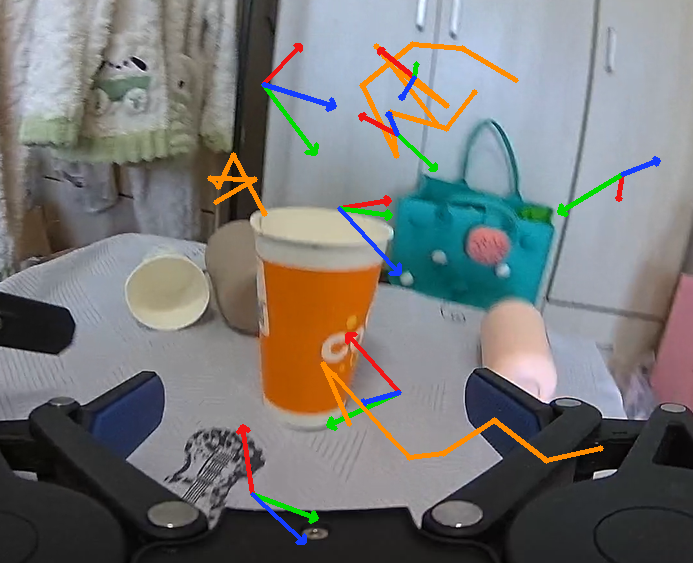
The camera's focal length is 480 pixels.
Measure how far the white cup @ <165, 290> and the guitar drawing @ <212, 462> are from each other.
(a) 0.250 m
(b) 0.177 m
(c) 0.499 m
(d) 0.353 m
(b)
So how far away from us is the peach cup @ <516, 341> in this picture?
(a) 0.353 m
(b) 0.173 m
(a)
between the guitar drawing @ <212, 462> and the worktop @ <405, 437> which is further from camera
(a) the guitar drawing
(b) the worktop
(b)
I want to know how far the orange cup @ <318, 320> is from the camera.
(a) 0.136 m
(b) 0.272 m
(b)
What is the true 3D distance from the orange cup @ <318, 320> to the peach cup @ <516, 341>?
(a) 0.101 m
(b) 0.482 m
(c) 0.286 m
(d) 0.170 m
(d)
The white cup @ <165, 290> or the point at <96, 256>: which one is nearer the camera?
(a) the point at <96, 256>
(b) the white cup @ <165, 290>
(b)
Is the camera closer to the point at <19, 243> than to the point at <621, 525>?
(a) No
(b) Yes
(a)
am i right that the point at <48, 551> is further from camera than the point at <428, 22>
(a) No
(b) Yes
(a)
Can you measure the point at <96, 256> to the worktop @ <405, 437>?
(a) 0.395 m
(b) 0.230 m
(a)
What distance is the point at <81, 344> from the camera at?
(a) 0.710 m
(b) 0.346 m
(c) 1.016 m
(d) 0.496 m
(b)
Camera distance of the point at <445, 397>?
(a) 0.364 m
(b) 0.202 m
(a)
